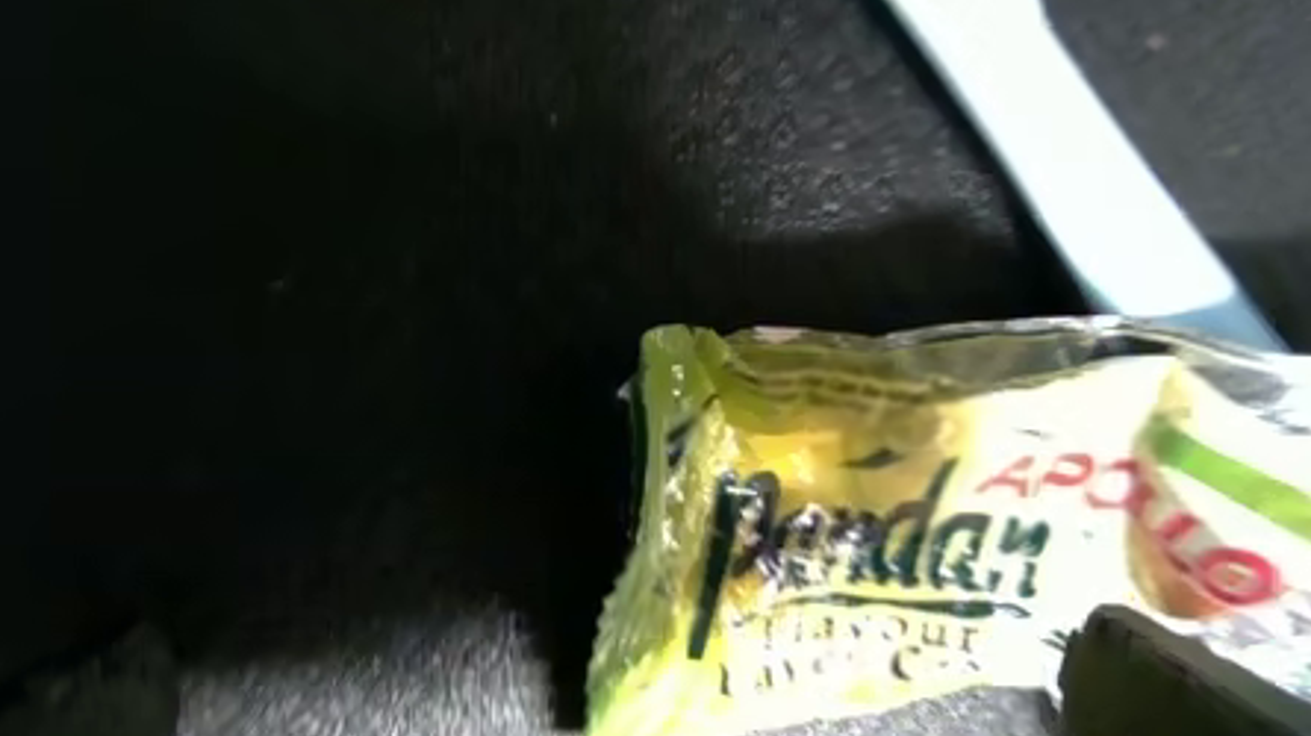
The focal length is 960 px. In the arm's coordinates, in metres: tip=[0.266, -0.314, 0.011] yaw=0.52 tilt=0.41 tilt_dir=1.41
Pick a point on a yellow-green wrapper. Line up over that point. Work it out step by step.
Yellow-green wrapper: pixel (911, 540)
Where the gripper would land: (600, 637)
Offset right in the image ≈ 0.036 m
Offset up in the image ≈ 0.007 m
Image right, in the arm's axes = (cos(yaw), sin(yaw)) = (cos(0.52), sin(0.52)) = (0.868, 0.497)
Image up, in the arm's axes = (-sin(yaw), cos(yaw)) = (-0.497, 0.868)
Move = offset right × image right + offset up × image up = 0.036 × (0.868, 0.497) + 0.007 × (-0.497, 0.868) = (0.028, 0.024) m
Goal = tip + move = (0.266, -0.314) + (0.028, 0.024) = (0.294, -0.290) m
Length of the move = √(0.028² + 0.024²) = 0.037 m
Lined up already (within 0.02 m)? 0.037 ≥ 0.02, so no
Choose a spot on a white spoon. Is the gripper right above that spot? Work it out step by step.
White spoon: pixel (1003, 57)
Where the gripper would land: (600, 637)
Offset right in the image ≈ 0.048 m
Offset up in the image ≈ 0.062 m
Image right, in the arm's axes = (cos(yaw), sin(yaw)) = (cos(0.52), sin(0.52)) = (0.868, 0.497)
Image up, in the arm's axes = (-sin(yaw), cos(yaw)) = (-0.497, 0.868)
Move = offset right × image right + offset up × image up = 0.048 × (0.868, 0.497) + 0.062 × (-0.497, 0.868) = (0.011, 0.078) m
Goal = tip + move = (0.266, -0.314) + (0.011, 0.078) = (0.277, -0.236) m
Length of the move = √(0.011² + 0.078²) = 0.079 m
Lined up (within 0.02 m)? 0.079 ≥ 0.02, so no
